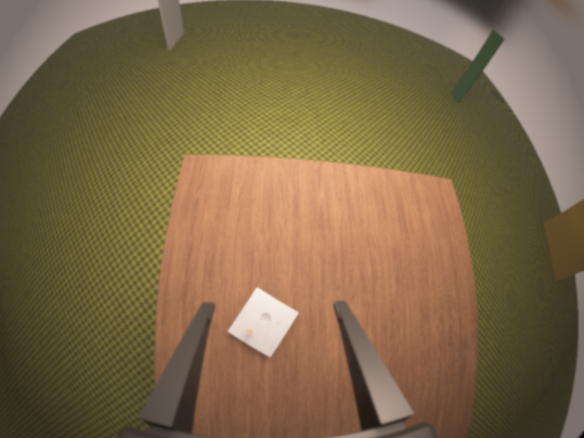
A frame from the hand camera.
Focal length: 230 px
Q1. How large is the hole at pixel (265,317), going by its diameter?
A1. 2 cm

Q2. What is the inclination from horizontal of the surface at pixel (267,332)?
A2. 0 degrees

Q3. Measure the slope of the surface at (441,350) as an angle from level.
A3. 0 degrees

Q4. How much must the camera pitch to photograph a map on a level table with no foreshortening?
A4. 23 degrees

